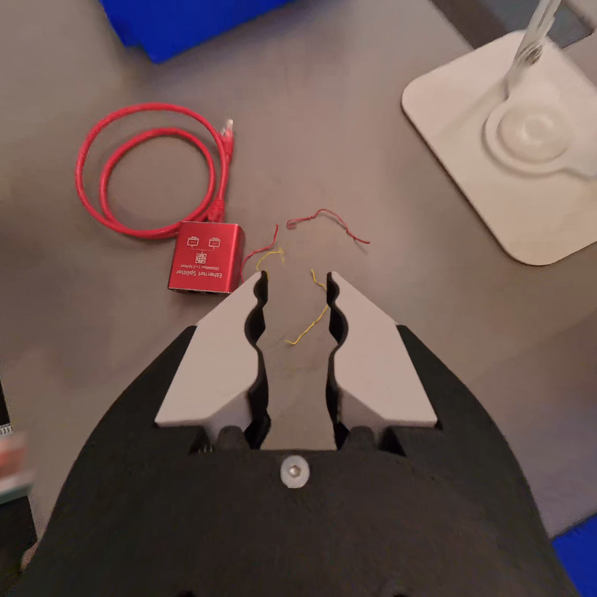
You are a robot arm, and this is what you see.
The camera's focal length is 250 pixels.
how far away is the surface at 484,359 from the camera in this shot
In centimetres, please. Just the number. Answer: 21.0
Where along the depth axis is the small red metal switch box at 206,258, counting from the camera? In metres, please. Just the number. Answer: 0.219
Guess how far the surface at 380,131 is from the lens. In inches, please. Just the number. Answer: 10.2
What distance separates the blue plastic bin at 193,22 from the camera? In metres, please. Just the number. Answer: 0.275
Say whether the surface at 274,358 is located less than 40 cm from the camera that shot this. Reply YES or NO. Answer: YES.
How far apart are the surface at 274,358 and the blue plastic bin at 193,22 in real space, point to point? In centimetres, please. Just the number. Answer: 37.2
